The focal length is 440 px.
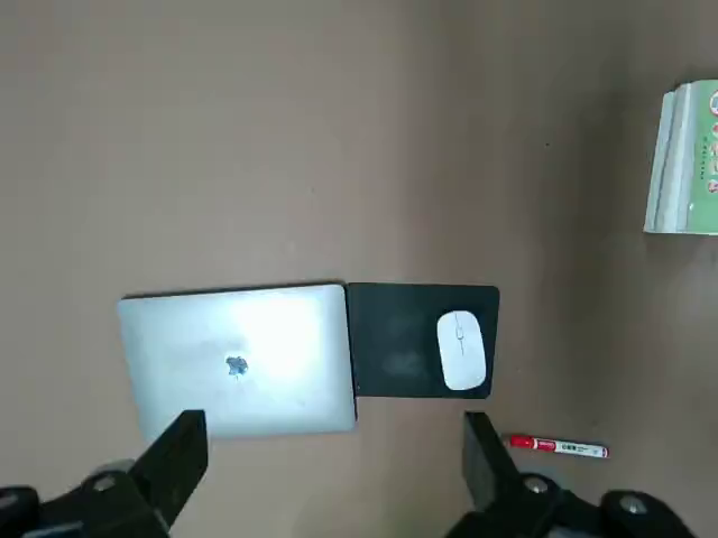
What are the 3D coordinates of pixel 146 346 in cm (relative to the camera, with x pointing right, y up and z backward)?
(-29.1, -9.7, -58.7)

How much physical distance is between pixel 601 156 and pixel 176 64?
54.4 centimetres

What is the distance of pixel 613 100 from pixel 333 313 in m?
0.44

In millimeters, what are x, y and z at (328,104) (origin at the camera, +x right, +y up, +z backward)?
(-41, 212, -539)

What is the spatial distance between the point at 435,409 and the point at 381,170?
0.34 m

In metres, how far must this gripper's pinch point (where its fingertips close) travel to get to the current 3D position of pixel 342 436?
0.51

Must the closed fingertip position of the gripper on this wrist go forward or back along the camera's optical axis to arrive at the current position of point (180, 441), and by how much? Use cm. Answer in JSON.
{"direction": "back", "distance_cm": 3.6}

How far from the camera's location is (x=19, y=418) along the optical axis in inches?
24.38

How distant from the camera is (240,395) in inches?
23.61

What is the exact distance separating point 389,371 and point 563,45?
1.544 feet

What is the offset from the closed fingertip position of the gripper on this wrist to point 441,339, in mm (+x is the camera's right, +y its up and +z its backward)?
(114, -34, -418)

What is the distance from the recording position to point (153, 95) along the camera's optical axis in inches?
21.07

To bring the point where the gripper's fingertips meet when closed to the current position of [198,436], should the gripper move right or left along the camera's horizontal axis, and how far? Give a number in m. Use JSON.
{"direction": "left", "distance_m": 0.042}

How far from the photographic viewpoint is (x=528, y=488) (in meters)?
0.09

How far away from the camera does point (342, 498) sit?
646 millimetres

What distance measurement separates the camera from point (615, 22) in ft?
1.71

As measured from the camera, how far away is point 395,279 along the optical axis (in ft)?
1.91

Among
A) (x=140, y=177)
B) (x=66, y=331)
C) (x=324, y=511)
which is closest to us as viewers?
(x=140, y=177)

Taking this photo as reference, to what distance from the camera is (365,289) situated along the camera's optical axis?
22.98 inches

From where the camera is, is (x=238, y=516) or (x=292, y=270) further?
(x=238, y=516)

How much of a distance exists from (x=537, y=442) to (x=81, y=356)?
2.152ft

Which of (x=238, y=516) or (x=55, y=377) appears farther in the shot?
(x=238, y=516)

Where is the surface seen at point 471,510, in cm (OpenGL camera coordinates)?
(16.5, -35.1, -64.4)

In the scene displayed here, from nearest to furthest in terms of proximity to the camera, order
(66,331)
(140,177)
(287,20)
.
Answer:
(287,20)
(140,177)
(66,331)

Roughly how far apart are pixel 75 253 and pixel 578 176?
66.6 centimetres

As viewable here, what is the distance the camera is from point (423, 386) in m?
0.61

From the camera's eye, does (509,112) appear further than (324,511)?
No
